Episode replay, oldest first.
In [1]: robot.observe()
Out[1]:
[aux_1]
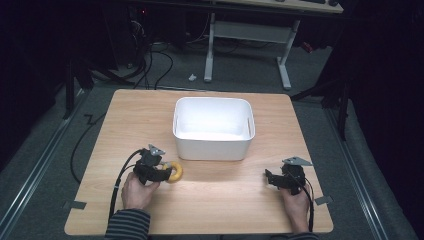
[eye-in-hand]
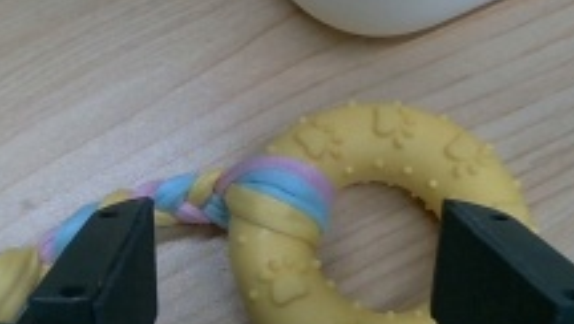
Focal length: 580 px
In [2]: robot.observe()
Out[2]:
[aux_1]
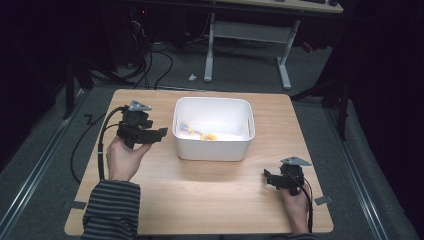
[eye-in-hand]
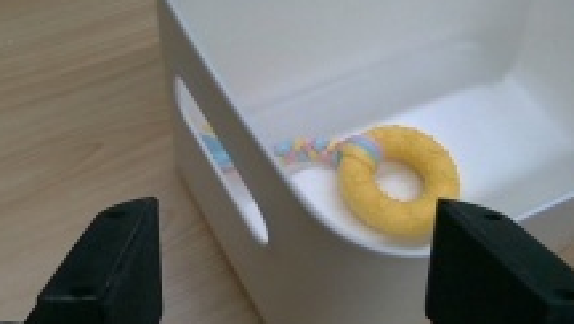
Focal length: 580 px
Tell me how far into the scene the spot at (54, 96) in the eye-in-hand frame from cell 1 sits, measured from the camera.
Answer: The z-distance from the camera to the spot at (54, 96) in the eye-in-hand frame from cell 1 is 15.8 cm.
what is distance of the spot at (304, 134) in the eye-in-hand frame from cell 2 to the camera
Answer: Seen from the camera, the spot at (304, 134) in the eye-in-hand frame from cell 2 lies at a depth of 36.5 cm.
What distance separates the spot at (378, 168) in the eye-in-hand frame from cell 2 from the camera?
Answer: The estimated depth of the spot at (378, 168) in the eye-in-hand frame from cell 2 from the camera is 35.4 cm.
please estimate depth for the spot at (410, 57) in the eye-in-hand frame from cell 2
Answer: The spot at (410, 57) in the eye-in-hand frame from cell 2 lies at roughly 41.1 cm from the camera.
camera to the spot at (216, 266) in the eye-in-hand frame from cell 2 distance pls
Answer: The distance from the camera to the spot at (216, 266) in the eye-in-hand frame from cell 2 is 31.7 cm.
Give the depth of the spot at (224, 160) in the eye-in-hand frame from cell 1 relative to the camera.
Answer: Looking through the camera, the spot at (224, 160) in the eye-in-hand frame from cell 1 is about 15.5 cm away.
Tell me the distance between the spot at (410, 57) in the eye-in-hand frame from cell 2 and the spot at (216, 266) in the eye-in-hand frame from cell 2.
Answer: The distance of the spot at (410, 57) in the eye-in-hand frame from cell 2 from the spot at (216, 266) in the eye-in-hand frame from cell 2 is about 20.2 cm.
